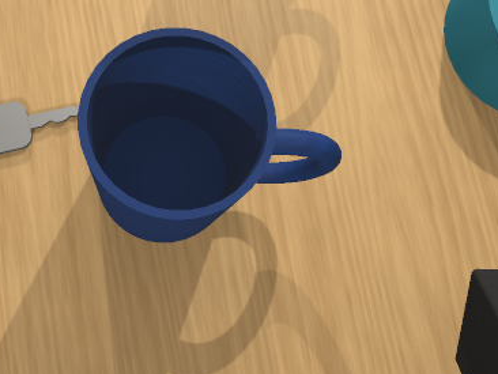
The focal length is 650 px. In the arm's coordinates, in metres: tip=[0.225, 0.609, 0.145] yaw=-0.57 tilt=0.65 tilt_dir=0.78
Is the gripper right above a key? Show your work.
Key: at (14, 126)
Where the gripper would land if it went straight down: (155, 295)
Gap right in the image ≈ -0.072 m
Gap up in the image ≈ 0.079 m
Image right, in the arm's axes = (cos(yaw), sin(yaw)) = (cos(-0.57), sin(-0.57)) = (0.842, -0.540)
Image up, in the arm's axes = (-sin(yaw), cos(yaw)) = (0.540, 0.842)
Move = gap right × image right + gap up × image up = -0.072 × (0.842, -0.540) + 0.079 × (0.540, 0.842) = (-0.018, 0.105) m
New position = tip + move = (0.225, 0.609) + (-0.018, 0.105) = (0.207, 0.714) m
Distance to move = √((-0.018)² + 0.105²) = 0.107 m
Lined up (within 0.02 m)? 0.107 ≥ 0.02, so no
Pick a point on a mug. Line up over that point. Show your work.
Mug: at (185, 133)
Where the gripper would land if it went straight down: (155, 295)
Gap right in the image ≈ 0.011 m
Gap up in the image ≈ 0.079 m
Image right, in the arm's axes = (cos(yaw), sin(yaw)) = (cos(-0.57), sin(-0.57)) = (0.842, -0.540)
Image up, in the arm's axes = (-sin(yaw), cos(yaw)) = (0.540, 0.842)
Move = gap right × image right + gap up × image up = 0.011 × (0.842, -0.540) + 0.079 × (0.540, 0.842) = (0.052, 0.061) m
New position = tip + move = (0.225, 0.609) + (0.052, 0.061) = (0.277, 0.670) m
Distance to move = √(0.052² + 0.061²) = 0.080 m
Lined up to begin with (within 0.02 m)? 0.080 ≥ 0.02, so no
